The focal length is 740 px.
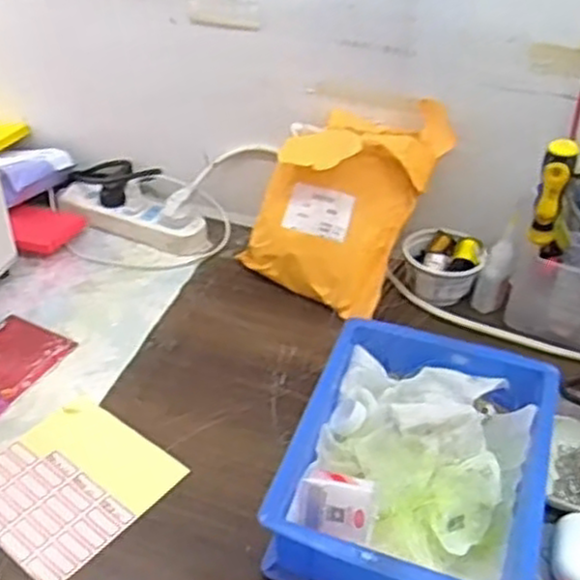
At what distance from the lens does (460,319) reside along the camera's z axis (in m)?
0.790

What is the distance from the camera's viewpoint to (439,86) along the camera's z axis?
0.757m

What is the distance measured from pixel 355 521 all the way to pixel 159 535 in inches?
6.16

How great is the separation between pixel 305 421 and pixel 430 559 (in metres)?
0.134

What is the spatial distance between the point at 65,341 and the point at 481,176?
0.451 meters

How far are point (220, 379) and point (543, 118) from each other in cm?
39.1

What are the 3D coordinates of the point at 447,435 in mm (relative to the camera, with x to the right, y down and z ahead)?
(121, 116, 592)

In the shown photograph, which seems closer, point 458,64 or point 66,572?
point 66,572

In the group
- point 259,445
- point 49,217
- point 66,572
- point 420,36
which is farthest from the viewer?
point 49,217

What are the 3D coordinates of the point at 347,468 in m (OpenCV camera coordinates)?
(0.044, 0.144, 0.595)

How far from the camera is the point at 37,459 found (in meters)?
0.610

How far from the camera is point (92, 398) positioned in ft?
2.204

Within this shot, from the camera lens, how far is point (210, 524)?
580 mm

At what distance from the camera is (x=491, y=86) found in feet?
2.437

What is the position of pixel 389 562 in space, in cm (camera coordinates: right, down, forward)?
(6.3, 17.8, 48.3)

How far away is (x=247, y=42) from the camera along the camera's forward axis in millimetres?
799

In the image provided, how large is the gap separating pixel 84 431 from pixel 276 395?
179 millimetres

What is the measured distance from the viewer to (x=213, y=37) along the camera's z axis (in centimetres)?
81.2

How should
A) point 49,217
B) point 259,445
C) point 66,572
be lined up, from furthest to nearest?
1. point 49,217
2. point 259,445
3. point 66,572

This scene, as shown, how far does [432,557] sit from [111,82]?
0.641m

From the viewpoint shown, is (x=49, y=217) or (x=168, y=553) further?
(x=49, y=217)

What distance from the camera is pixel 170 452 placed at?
2.065ft
